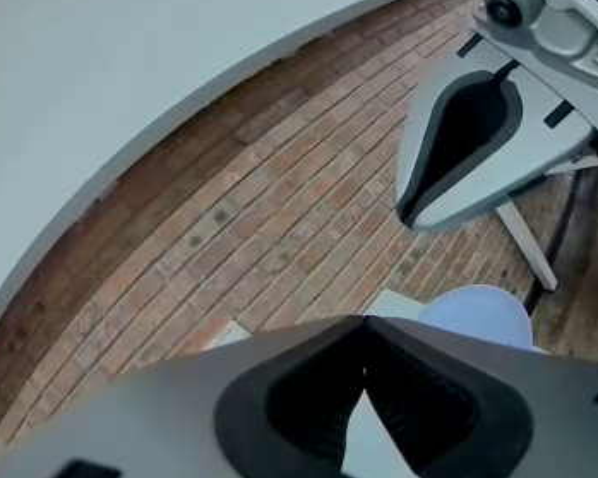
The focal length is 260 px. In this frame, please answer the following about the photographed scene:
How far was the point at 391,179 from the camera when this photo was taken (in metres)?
0.74

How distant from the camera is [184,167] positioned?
63.6cm

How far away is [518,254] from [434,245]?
1.655 ft

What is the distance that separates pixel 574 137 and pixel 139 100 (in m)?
0.66

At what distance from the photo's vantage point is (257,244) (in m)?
0.68

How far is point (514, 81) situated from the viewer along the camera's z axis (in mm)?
75

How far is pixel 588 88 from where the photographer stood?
49 millimetres

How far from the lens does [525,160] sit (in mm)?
77

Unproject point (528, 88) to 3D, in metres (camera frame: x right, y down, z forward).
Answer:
(0.098, -0.063, 0.071)

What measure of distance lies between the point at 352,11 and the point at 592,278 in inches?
58.08

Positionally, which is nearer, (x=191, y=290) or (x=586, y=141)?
(x=586, y=141)

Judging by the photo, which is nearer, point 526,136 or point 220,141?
point 526,136

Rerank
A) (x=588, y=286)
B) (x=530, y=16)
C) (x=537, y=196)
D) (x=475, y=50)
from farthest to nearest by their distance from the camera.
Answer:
1. (x=537, y=196)
2. (x=588, y=286)
3. (x=475, y=50)
4. (x=530, y=16)

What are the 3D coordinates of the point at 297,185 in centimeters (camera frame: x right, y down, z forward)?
(-0.7, -14.1, 69.2)

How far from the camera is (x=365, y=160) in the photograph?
725 mm

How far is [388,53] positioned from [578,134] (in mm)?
927

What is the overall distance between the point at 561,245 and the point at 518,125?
4.972ft

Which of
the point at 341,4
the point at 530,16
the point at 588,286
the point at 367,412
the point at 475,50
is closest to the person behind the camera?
the point at 530,16

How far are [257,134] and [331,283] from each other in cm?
45.1

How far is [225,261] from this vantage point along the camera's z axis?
669 mm

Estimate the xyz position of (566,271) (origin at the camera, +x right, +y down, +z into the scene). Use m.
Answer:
(1.237, 0.231, 0.843)

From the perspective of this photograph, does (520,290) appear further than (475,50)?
Yes

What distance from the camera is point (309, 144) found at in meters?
0.69
